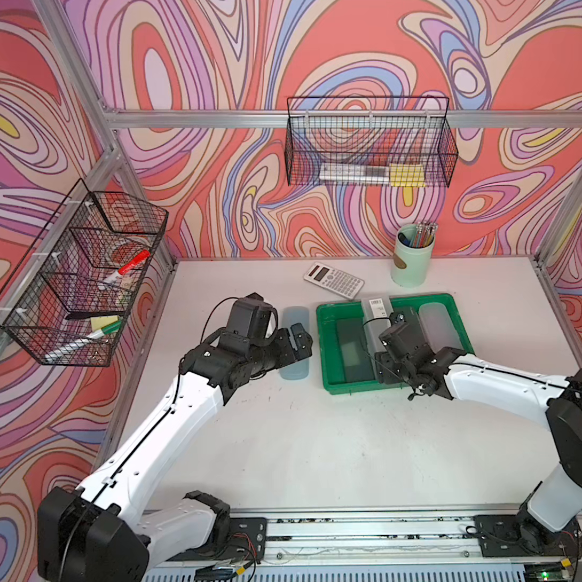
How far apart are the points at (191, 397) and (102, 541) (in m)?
0.169
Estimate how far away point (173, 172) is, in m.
1.036
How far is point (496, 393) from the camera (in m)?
0.559
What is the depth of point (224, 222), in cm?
116.9
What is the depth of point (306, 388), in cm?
95.7
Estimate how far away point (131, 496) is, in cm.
41.2
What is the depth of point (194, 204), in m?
1.114
